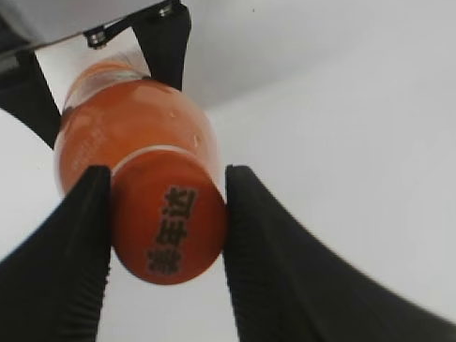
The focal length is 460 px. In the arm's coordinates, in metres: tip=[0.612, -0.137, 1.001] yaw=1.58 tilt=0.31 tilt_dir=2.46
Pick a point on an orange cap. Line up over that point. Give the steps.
Orange cap: at (170, 223)
Where the gripper would land: (169, 204)
Error right in the picture ≈ -0.003 m
Error up in the picture ≈ 0.000 m
Picture right, in the arm's axes = (cos(yaw), sin(yaw)) = (cos(1.58), sin(1.58)) = (-0.009, 1.000)
Picture up, in the arm's axes = (-sin(yaw), cos(yaw)) = (-1.000, -0.009)
Move = error right * picture right + error up * picture up = -0.003 * (-0.009, 1.000) + 0.000 * (-1.000, -0.009) = (0.000, -0.003) m
New position = tip + move = (0.612, -0.137) + (0.000, -0.003) = (0.612, -0.140) m
Distance to move = sqrt(0.000^2 + (-0.003)^2) = 0.003 m
Lined up to begin with (within 0.02 m)? 0.003 < 0.02, so yes
